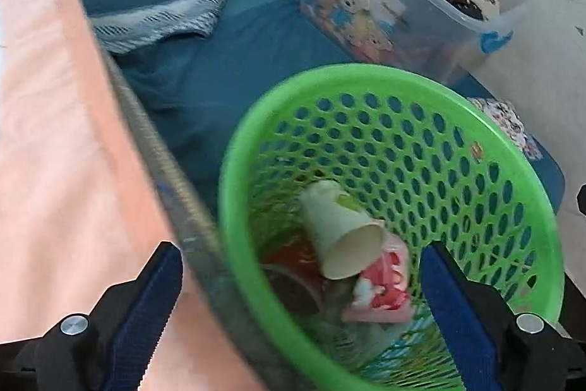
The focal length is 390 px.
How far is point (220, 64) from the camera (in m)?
0.696
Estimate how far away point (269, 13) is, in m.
0.820
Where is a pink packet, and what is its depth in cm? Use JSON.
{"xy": [382, 285], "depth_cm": 37.7}
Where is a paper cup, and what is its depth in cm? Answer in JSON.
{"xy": [341, 232], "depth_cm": 34.5}
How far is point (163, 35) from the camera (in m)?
0.700
